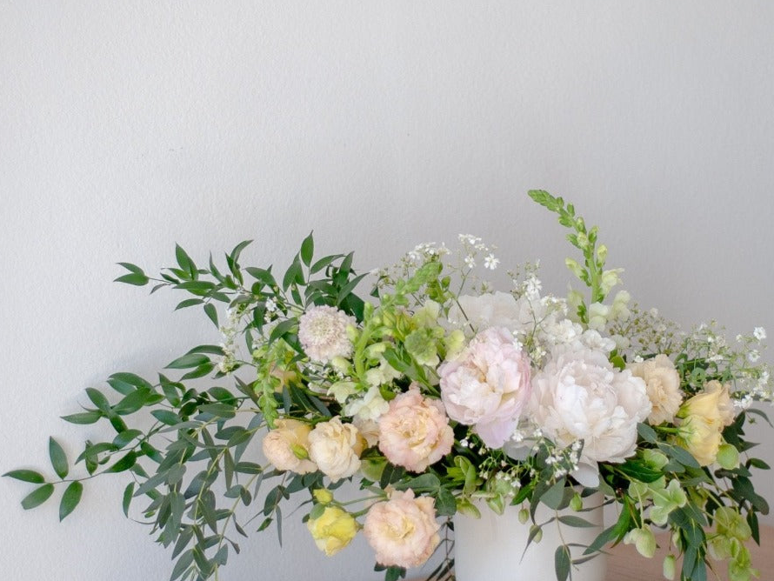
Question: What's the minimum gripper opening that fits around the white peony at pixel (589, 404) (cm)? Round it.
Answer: 10 cm.

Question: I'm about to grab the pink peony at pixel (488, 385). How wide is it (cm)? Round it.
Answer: 8 cm.

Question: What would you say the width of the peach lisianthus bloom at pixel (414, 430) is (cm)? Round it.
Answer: 7 cm.

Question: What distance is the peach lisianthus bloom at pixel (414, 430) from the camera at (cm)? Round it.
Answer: 155 cm.

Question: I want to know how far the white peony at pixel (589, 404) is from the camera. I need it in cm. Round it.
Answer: 153 cm.

